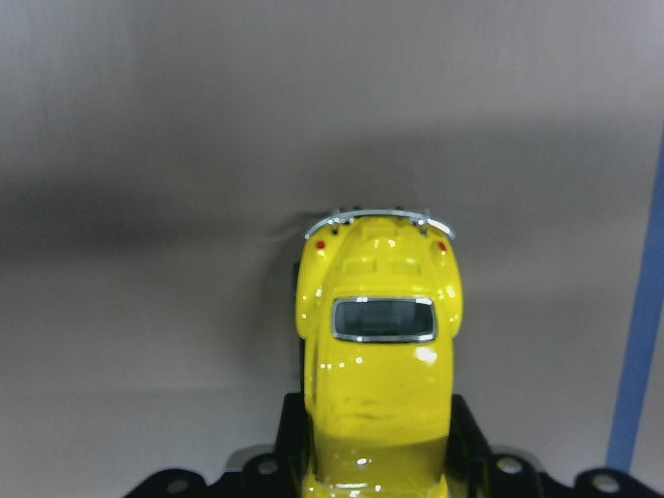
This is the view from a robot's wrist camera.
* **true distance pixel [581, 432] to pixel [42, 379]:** 7.4 inches
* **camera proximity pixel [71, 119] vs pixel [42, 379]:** pixel [71, 119]
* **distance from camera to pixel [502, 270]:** 6.0 inches
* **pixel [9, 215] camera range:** 5.5 inches
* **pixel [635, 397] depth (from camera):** 6.7 inches
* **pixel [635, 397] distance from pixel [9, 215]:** 8.4 inches
